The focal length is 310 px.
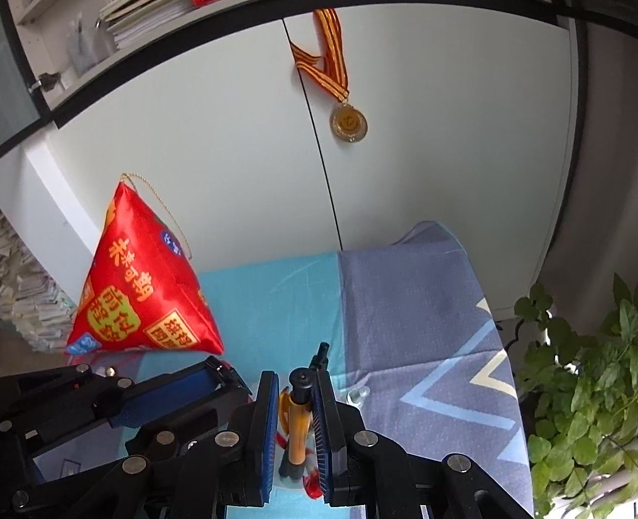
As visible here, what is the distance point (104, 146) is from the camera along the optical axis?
46.2 centimetres

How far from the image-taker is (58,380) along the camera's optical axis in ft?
0.314

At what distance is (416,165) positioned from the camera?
0.520 m

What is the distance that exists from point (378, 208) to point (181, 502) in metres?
0.580

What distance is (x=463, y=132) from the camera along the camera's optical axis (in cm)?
46.9

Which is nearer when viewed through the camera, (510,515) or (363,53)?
(510,515)

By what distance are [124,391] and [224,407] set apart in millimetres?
46

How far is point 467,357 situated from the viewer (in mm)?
250

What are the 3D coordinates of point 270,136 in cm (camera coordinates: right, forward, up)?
(-7.8, 48.6, 21.0)

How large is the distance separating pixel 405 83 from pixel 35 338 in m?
1.796

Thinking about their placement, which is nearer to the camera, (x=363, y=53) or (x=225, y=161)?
(x=363, y=53)

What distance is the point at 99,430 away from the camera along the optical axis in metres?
0.250

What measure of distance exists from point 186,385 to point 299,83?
0.455m

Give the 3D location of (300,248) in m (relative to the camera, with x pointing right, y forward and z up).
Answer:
(-0.038, 0.653, 0.024)

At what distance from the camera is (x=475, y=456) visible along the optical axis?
184 millimetres

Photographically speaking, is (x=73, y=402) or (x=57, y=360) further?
(x=57, y=360)

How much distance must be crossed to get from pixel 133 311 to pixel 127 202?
0.366 feet

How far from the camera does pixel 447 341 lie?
26.9 centimetres

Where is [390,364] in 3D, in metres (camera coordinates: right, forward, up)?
(0.067, 0.264, -0.095)

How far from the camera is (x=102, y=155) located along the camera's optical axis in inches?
18.67

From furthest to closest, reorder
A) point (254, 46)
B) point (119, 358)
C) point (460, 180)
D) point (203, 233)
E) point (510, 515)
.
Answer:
point (203, 233), point (460, 180), point (254, 46), point (119, 358), point (510, 515)

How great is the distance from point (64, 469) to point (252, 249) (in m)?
0.548

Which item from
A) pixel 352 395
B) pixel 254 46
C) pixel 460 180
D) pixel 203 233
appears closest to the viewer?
pixel 352 395
